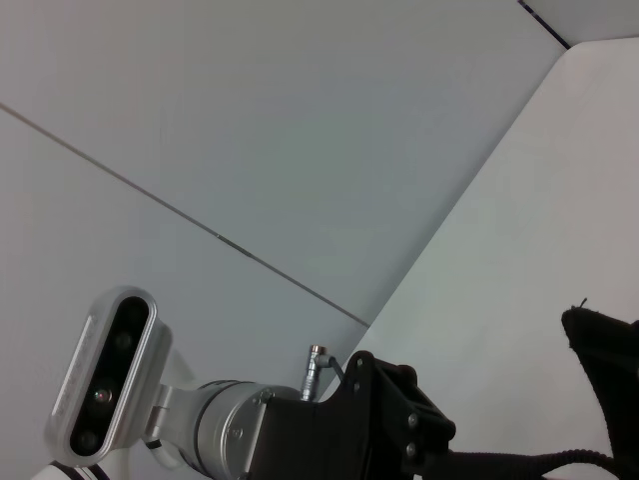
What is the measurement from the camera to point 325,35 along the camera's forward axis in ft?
2.09

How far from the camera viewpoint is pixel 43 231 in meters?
0.61

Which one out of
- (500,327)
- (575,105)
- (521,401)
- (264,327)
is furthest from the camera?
(264,327)

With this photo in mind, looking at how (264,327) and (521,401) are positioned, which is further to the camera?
(264,327)

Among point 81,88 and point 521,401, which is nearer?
point 521,401

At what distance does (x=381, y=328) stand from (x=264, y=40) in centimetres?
34.5

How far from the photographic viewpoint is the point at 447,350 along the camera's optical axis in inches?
23.13

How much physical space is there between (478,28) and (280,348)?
43.0 cm

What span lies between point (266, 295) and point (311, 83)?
242mm

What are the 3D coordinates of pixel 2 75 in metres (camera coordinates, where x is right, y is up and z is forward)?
(-0.301, 0.154, 0.568)

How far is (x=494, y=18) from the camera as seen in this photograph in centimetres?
67.9

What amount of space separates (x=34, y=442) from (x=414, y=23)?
619 millimetres

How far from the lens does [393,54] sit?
661 mm

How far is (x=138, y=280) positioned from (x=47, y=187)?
5.11 inches

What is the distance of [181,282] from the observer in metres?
0.67

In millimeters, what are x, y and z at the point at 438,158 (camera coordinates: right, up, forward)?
(132, 97, 709)

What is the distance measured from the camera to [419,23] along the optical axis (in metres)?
0.66

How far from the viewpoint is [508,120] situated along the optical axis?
720 mm

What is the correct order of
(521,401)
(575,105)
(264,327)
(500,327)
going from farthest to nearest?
(264,327)
(575,105)
(500,327)
(521,401)

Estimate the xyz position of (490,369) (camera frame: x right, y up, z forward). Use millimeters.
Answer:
(142, -111, 527)

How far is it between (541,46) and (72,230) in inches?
21.90

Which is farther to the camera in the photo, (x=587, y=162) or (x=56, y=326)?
(x=56, y=326)

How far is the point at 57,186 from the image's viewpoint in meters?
0.61
